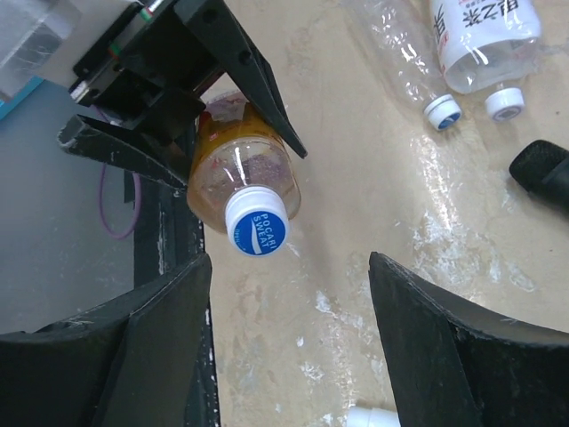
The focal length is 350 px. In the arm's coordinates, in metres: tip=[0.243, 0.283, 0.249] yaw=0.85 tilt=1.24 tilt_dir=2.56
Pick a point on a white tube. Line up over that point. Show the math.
White tube: pixel (364, 414)
Spot straight below the gripper: (372, 307)
Error right in the image ≈ -0.010 m
Error up in the image ≈ -0.094 m
Image right, in the arm's axes = (cos(yaw), sin(yaw)) = (cos(0.85), sin(0.85)) = (0.660, 0.751)
Image up, in the arm's axes = (-sin(yaw), cos(yaw)) = (-0.751, 0.660)
Move = error right × image right + error up × image up = -0.010 × (0.660, 0.751) + (-0.094) × (-0.751, 0.660) = (0.064, -0.070) m
Target = tip + move = (0.243, 0.283) + (0.064, -0.070) = (0.307, 0.213) m
Length of the move = √(0.064² + (-0.070)²) = 0.095 m
Lined up before the move (within 0.02 m)? 0.095 ≥ 0.02, so no
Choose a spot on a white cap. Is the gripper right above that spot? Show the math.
White cap: pixel (255, 211)
Spot straight below the gripper: (372, 307)
Error right in the image ≈ -0.015 m
Error up in the image ≈ 0.024 m
Image right, in the arm's axes = (cos(yaw), sin(yaw)) = (cos(0.85), sin(0.85)) = (0.660, 0.751)
Image up, in the arm's axes = (-sin(yaw), cos(yaw)) = (-0.751, 0.660)
Move = error right × image right + error up × image up = -0.015 × (0.660, 0.751) + 0.024 × (-0.751, 0.660) = (-0.028, 0.005) m
Target = tip + move = (0.243, 0.283) + (-0.028, 0.005) = (0.215, 0.288) m
Length of the move = √((-0.028)² + 0.005²) = 0.028 m
Lined up (within 0.02 m)? 0.028 ≥ 0.02, so no
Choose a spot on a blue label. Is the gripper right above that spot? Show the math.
Blue label: pixel (260, 233)
Spot straight below the gripper: (372, 307)
Error right in the image ≈ -0.016 m
Error up in the image ≈ 0.015 m
Image right, in the arm's axes = (cos(yaw), sin(yaw)) = (cos(0.85), sin(0.85)) = (0.660, 0.751)
Image up, in the arm's axes = (-sin(yaw), cos(yaw)) = (-0.751, 0.660)
Move = error right × image right + error up × image up = -0.016 × (0.660, 0.751) + 0.015 × (-0.751, 0.660) = (-0.022, -0.002) m
Target = tip + move = (0.243, 0.283) + (-0.022, -0.002) = (0.221, 0.281) m
Length of the move = √((-0.022)² + (-0.002)²) = 0.022 m
Lined up (within 0.02 m)? 0.022 ≥ 0.02, so no
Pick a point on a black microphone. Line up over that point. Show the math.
Black microphone: pixel (540, 168)
Spot straight below the gripper: (372, 307)
Error right in the image ≈ 0.156 m
Error up in the image ≈ 0.107 m
Image right, in the arm's axes = (cos(yaw), sin(yaw)) = (cos(0.85), sin(0.85)) = (0.660, 0.751)
Image up, in the arm's axes = (-sin(yaw), cos(yaw)) = (-0.751, 0.660)
Move = error right × image right + error up × image up = 0.156 × (0.660, 0.751) + 0.107 × (-0.751, 0.660) = (0.023, 0.188) m
Target = tip + move = (0.243, 0.283) + (0.023, 0.188) = (0.266, 0.471) m
Length of the move = √(0.023² + 0.188²) = 0.189 m
Lined up before the move (within 0.02 m)? 0.189 ≥ 0.02, so no
